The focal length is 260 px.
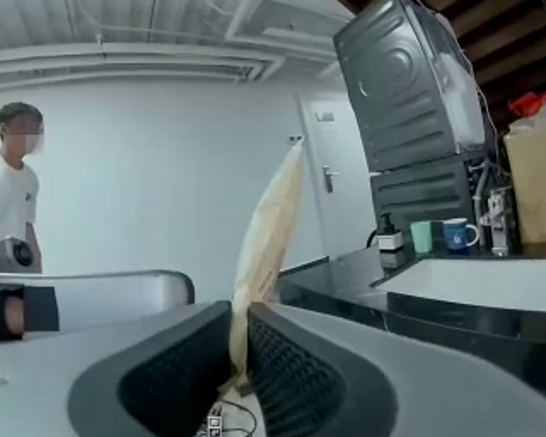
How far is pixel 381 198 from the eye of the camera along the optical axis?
4.266ft

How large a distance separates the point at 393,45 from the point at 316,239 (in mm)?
2164

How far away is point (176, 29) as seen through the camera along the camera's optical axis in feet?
6.251

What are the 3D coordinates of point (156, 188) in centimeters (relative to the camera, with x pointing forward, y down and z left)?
(213.2, -24.8, 103.5)

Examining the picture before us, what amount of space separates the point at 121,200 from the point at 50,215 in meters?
0.635

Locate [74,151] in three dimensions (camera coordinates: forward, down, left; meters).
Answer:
(1.793, -0.538, 1.714)

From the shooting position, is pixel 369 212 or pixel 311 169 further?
pixel 369 212

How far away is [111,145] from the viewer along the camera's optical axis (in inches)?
76.81

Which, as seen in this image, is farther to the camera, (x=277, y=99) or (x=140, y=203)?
(x=277, y=99)

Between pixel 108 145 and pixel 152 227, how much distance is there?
0.839 m

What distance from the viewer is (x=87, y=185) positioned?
6.080 ft

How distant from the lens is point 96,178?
6.195ft

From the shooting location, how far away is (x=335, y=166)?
3103 mm

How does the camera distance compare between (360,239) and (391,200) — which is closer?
(391,200)

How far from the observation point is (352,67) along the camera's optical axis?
122.7 centimetres

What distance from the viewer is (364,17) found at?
106.1cm

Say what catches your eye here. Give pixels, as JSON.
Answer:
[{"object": "carton", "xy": [265, 233]}]

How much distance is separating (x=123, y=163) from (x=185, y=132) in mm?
649
